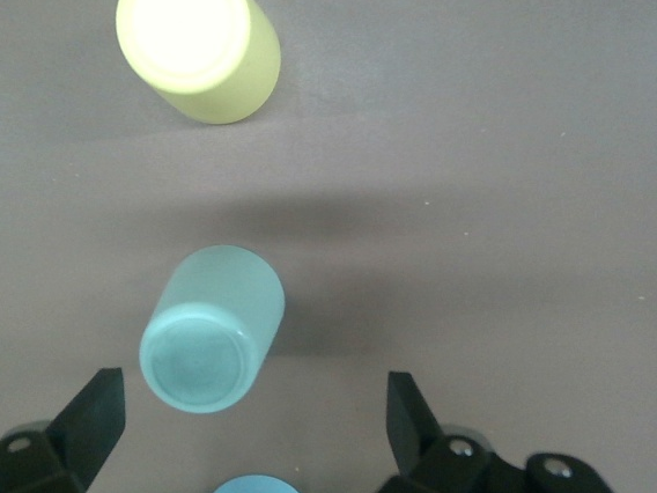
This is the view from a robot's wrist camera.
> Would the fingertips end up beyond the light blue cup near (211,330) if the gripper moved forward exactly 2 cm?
Nope
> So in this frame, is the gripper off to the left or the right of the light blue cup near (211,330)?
right
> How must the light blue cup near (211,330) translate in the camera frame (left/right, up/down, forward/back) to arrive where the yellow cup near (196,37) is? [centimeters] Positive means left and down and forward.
[0.3, -12.4, -1.8]
